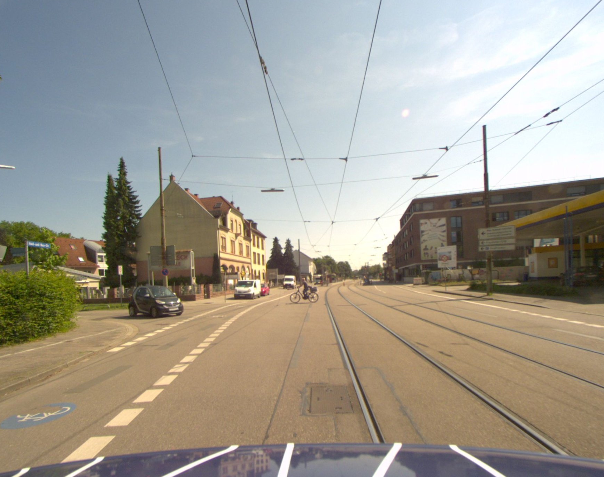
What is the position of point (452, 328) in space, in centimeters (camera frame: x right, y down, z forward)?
(463, 278, 964)

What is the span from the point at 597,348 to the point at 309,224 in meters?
17.5

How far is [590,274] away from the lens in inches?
900

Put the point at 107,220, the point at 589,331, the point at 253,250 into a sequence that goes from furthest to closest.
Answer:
the point at 253,250 > the point at 107,220 > the point at 589,331

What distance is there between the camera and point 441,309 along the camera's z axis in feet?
49.9

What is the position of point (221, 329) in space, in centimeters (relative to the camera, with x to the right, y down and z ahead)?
(-290, 325, 1087)

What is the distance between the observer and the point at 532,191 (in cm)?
6308

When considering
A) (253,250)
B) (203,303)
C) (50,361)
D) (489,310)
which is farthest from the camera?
(253,250)

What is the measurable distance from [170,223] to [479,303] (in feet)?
129

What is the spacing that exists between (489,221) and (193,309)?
62.7 metres

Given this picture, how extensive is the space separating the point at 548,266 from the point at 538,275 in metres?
1.20

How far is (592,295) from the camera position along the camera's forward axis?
17.6 m

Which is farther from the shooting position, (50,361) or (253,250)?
(253,250)

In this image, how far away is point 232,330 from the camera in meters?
10.3

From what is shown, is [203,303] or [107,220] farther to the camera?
[107,220]

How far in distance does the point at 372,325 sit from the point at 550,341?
4.91 m

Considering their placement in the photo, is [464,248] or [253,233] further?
[464,248]

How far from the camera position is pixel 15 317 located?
8172 millimetres

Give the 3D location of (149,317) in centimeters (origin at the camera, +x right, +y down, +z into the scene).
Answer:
(-790, 408, 1571)

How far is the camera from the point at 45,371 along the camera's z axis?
587cm

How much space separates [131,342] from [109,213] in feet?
135

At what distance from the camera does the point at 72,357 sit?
711 cm

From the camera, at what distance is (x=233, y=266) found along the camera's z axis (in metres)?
48.9
